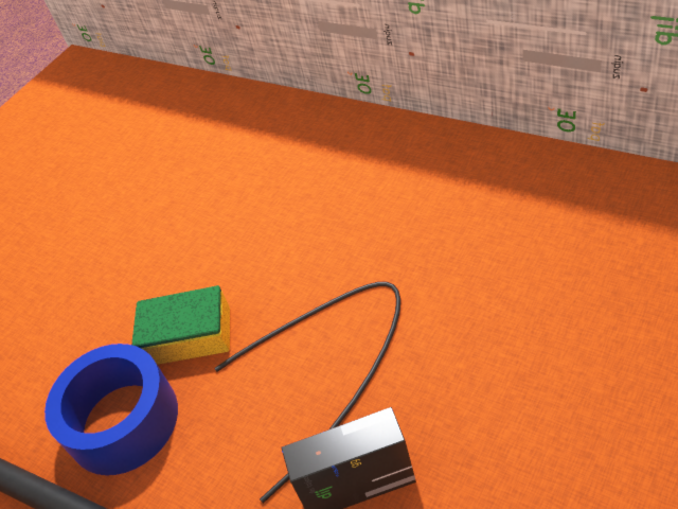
By my estimate, the box at pixel (350, 462) is 56.0 centimetres from the camera.
By my estimate, the sponge at pixel (182, 325) is 71.5 centimetres from the camera.
By my estimate, the surface at (267, 498) is 62.2 centimetres from the camera.
By my estimate, the surface at (274, 471) is 64.0 centimetres from the camera.
By my estimate, the surface at (315, 429) is 65.8 centimetres from the camera.
